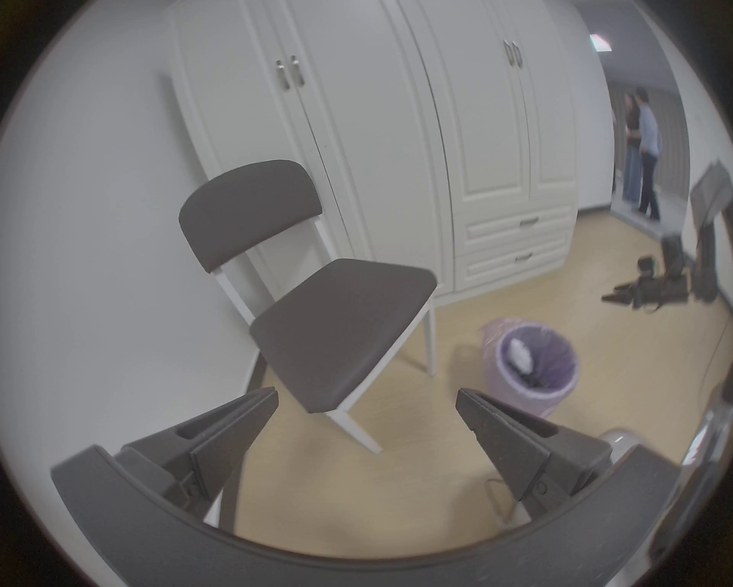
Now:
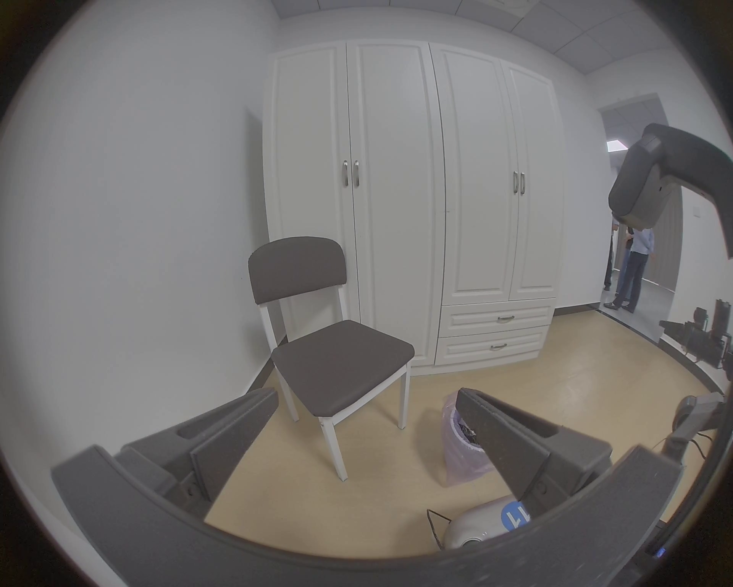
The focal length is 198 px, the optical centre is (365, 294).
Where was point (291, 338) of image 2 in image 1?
[276, 298]
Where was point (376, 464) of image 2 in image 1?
[413, 425]
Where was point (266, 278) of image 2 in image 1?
[208, 235]
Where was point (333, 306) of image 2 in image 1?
[316, 244]
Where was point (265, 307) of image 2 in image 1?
[221, 274]
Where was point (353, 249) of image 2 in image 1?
[320, 165]
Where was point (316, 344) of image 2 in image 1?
[301, 301]
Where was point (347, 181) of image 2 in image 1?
[287, 82]
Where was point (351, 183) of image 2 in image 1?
[293, 83]
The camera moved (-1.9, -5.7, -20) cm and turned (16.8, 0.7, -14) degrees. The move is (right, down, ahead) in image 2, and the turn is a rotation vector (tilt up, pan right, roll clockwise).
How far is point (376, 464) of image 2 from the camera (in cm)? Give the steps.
Match in image 1: (413, 425)
Lens distortion: too large to triangulate
Depth by eye ≈ 61.2 cm
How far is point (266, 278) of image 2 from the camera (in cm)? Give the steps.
Match in image 1: (208, 235)
Lens distortion: too large to triangulate
Depth by eye ≈ 61.6 cm
